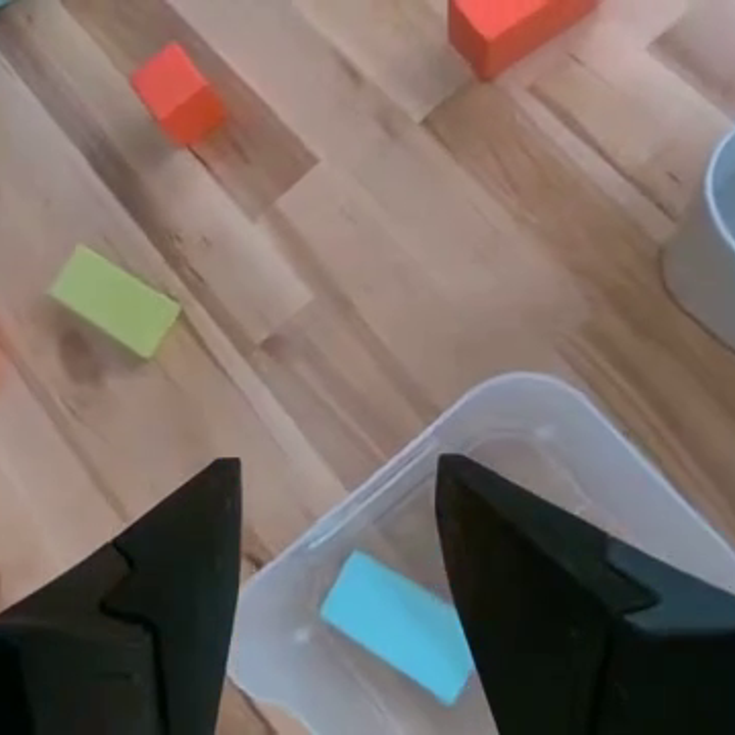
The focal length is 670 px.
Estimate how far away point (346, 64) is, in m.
0.32
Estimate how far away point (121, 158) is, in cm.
34.7
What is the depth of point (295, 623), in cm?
28.7
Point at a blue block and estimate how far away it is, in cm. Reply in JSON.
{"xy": [395, 625], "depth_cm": 26.0}
